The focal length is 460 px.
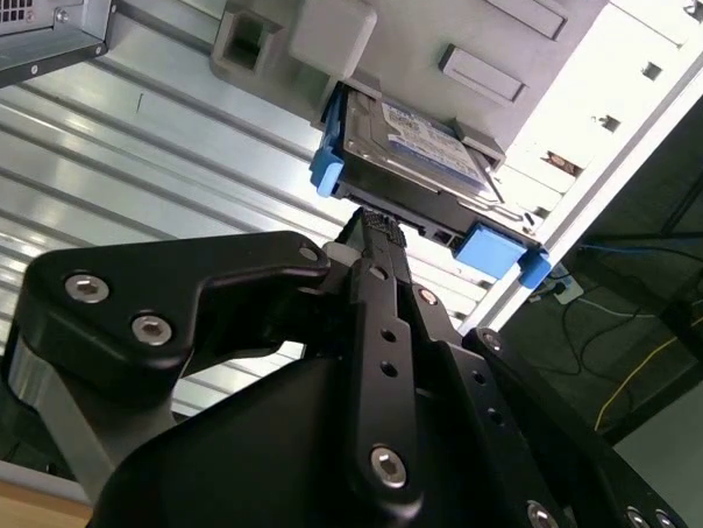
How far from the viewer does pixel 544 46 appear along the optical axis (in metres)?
0.301

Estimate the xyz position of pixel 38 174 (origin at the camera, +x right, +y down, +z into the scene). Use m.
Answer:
(-0.252, -0.073, 0.364)

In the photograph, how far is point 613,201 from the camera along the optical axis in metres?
1.228

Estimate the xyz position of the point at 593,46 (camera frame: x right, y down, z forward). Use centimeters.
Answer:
(16.2, -14.6, 31.1)

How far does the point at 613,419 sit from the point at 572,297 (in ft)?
2.008

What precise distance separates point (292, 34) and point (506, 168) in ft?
0.760

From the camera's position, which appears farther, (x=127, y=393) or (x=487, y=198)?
(x=487, y=198)

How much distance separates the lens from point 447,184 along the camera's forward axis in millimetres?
214

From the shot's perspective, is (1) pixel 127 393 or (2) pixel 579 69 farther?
(2) pixel 579 69

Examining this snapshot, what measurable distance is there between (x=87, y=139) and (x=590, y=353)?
1.574m

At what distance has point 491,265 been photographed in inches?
8.52

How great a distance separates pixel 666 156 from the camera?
1171 mm

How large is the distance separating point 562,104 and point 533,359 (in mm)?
1363

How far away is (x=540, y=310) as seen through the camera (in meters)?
1.431

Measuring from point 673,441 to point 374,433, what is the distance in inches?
74.05

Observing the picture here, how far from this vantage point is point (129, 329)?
68mm

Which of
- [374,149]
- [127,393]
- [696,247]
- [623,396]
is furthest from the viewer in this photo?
[623,396]

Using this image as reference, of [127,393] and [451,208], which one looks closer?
[127,393]

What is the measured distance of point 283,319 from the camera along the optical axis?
10.8 centimetres

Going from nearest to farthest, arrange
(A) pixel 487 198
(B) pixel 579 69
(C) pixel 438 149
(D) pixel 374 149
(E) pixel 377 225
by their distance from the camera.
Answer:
(E) pixel 377 225, (D) pixel 374 149, (A) pixel 487 198, (C) pixel 438 149, (B) pixel 579 69

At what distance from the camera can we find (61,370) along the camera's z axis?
0.067m

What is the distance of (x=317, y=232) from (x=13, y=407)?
0.321m

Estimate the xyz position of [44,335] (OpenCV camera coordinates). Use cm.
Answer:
(-4.5, 1.0, 6.6)
